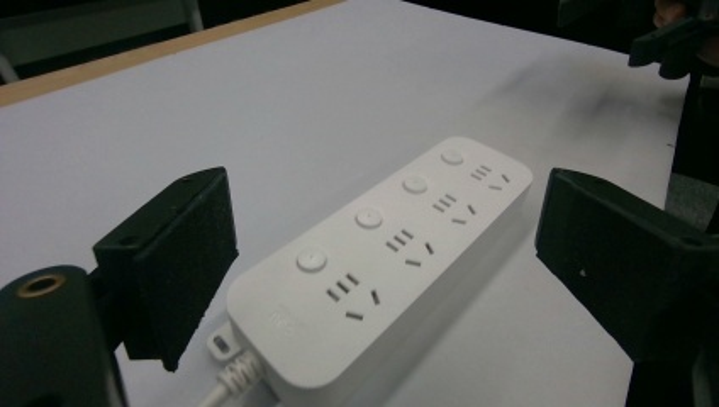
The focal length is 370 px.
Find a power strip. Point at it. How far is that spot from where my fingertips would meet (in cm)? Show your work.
Where the fingertips would meet: pixel (375, 187), depth ≈ 10.8 cm
Power strip: pixel (328, 304), depth ≈ 16.9 cm
Ahead = object depth - fingertip depth = 16.9 - 10.8 = 6.1 cm
Right of the fingertips ≈ -1.9 cm
Down from the fingertips ≈ 5.1 cm
Straight-line distance = √(ahead² + right² + down²) = √(6.1² + (-1.9)² + 5.1²) = 8.2 cm
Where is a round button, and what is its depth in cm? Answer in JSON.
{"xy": [368, 217], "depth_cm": 20.9}
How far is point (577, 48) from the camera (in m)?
0.52
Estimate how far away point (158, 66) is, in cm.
43.0
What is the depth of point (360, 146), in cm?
31.6
